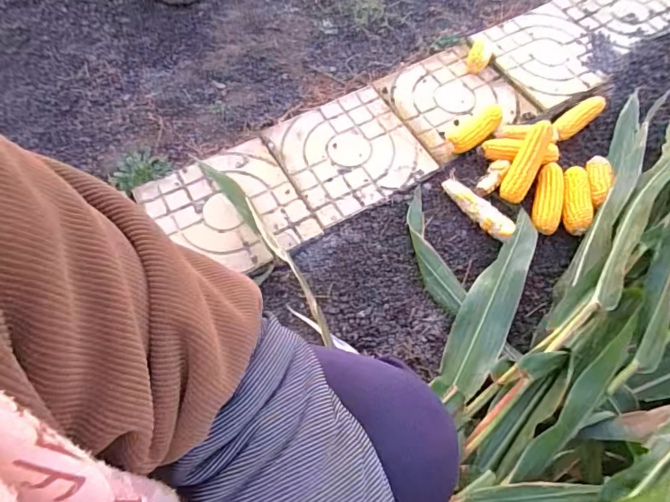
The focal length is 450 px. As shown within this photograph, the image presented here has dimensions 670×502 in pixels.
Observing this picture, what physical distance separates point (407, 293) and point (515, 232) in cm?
22.5

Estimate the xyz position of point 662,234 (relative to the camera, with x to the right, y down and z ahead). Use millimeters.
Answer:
(530, -26, 720)

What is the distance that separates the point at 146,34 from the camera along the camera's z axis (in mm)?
1129

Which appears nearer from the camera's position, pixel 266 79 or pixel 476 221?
pixel 476 221

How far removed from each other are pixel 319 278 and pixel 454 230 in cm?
27.7

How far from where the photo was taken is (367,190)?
0.90m

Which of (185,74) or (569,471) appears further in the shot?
(185,74)

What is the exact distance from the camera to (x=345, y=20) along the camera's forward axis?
1.15 m

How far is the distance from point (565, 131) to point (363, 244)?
50.4 centimetres

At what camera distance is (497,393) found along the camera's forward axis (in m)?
0.65

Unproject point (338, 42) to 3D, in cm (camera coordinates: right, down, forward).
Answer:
(0.9, -52.4, 112.0)

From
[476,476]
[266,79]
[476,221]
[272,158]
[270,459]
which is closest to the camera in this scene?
[270,459]

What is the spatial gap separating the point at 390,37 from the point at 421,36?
0.264 ft

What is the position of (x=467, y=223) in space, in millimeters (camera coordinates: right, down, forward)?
(258, -54, 869)

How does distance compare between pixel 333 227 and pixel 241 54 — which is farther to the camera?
pixel 241 54

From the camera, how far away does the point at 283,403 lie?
29.9 centimetres

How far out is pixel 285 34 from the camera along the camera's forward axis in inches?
43.81

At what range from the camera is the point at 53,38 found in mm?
1127

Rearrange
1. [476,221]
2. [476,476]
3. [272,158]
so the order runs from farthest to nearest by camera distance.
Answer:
1. [272,158]
2. [476,221]
3. [476,476]

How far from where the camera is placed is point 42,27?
1.12m

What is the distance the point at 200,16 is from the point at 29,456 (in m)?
1.23

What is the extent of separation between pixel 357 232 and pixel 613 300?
0.44m

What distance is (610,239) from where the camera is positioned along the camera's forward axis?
760 millimetres
